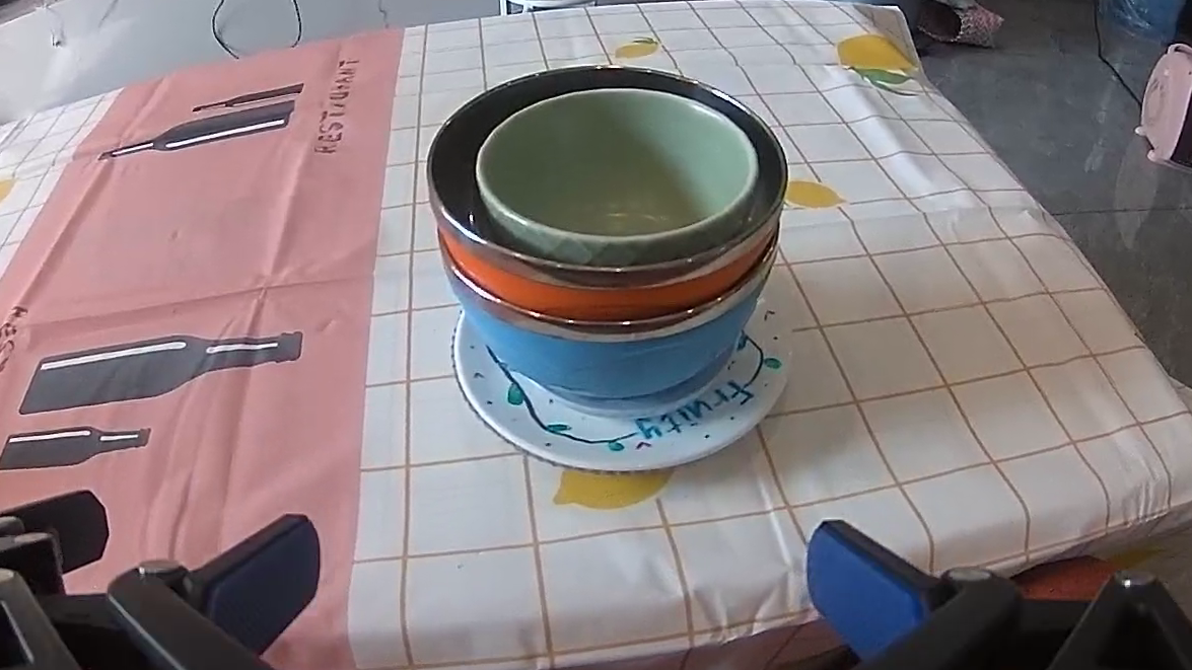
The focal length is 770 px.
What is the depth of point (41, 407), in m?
0.338
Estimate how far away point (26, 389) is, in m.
0.346
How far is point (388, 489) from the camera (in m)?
0.297
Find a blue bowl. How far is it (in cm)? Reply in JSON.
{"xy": [604, 371], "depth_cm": 25.5}
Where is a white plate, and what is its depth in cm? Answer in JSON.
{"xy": [530, 418], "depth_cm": 30.0}
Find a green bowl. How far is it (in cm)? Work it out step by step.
Pixel: (586, 174)
Endpoints: (477, 177), (756, 177)
Size in the image = 756 - 477 = 279 px
True size ≈ 9.5 cm
Depth = focal length * true size / size in the image = 770 * 9.5 / 279 = 26.2 cm
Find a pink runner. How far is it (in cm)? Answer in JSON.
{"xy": [169, 344], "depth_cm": 36.5}
